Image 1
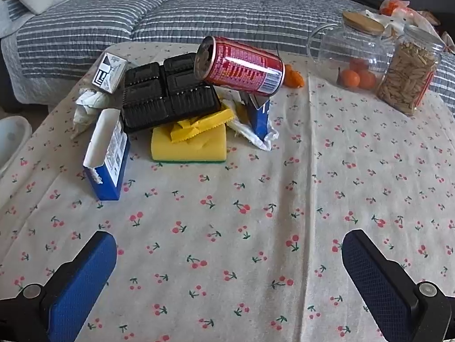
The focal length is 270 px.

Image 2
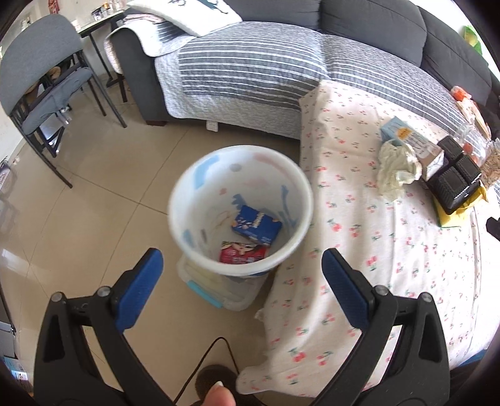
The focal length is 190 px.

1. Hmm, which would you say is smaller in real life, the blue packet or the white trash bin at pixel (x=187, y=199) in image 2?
blue packet
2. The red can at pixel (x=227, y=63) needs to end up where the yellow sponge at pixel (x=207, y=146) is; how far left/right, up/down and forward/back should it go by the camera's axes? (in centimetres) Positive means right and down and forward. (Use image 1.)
[-2.2, 7.8, 5.2]
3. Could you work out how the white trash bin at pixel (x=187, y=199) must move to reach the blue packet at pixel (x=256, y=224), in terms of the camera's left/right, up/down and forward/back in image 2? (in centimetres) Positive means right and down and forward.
[10.8, 5.2, 10.5]
